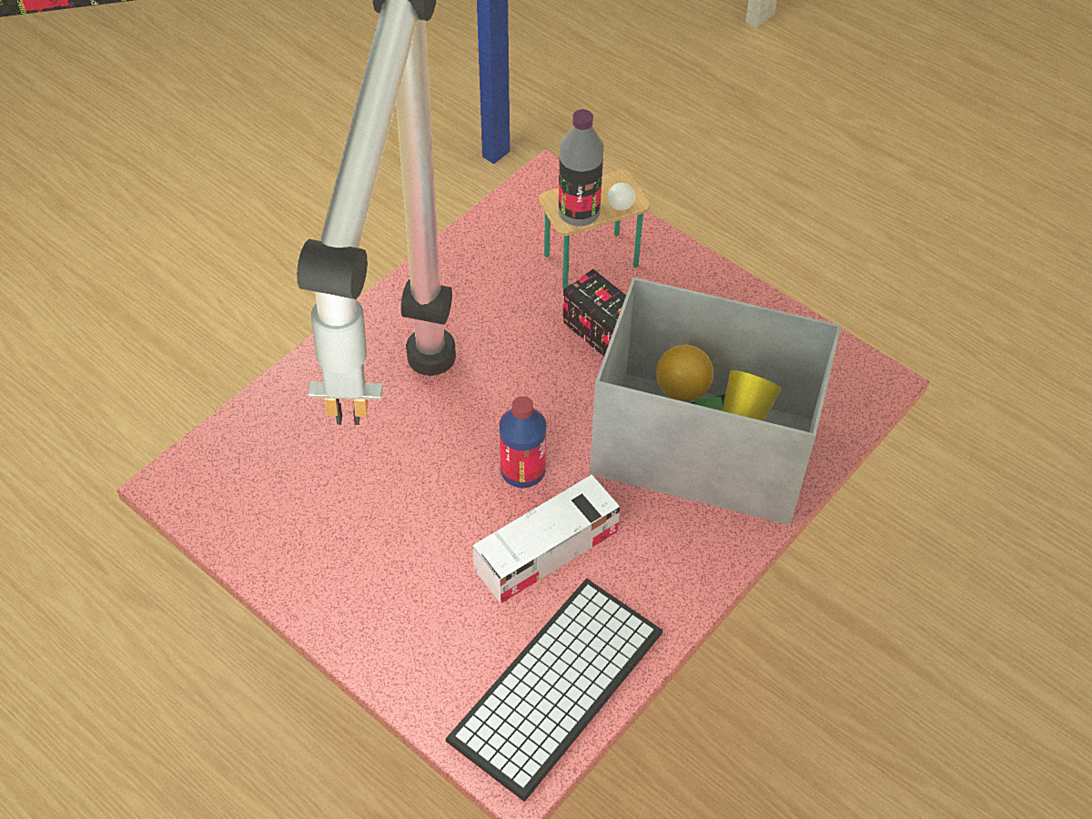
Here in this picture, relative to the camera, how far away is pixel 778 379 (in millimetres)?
2064

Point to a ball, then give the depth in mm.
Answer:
[621,197], 2150 mm

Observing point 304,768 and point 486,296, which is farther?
point 304,768

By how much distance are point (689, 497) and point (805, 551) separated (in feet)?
2.942

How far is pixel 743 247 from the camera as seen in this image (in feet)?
10.975

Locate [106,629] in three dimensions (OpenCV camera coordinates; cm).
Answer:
(-85.7, 42.9, 271.9)

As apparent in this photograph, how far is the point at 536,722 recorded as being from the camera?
179.8cm

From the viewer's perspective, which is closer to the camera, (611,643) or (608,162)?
(611,643)

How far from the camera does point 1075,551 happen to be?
284.8cm

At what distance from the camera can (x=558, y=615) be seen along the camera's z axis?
6.215ft

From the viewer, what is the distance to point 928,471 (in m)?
2.961

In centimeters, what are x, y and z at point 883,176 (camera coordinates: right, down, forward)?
(84.7, -58.6, 349.8)

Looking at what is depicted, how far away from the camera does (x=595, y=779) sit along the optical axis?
254.7cm

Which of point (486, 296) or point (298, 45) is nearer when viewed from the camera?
point (486, 296)

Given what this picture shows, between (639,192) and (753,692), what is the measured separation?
3.348 feet

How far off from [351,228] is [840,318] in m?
1.884

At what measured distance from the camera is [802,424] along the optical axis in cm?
210.5

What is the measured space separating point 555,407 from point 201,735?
3.311ft
